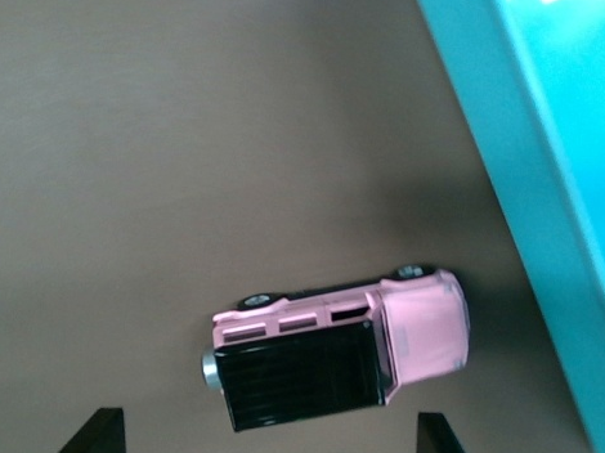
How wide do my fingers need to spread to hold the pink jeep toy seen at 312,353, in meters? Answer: 0.059 meters
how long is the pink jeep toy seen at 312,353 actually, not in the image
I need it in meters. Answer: 0.128 meters
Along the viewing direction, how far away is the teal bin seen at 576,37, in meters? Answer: 0.240 meters
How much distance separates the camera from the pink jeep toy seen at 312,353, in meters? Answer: 0.228 meters
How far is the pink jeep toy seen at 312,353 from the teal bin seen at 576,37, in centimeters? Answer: 19.8 centimeters
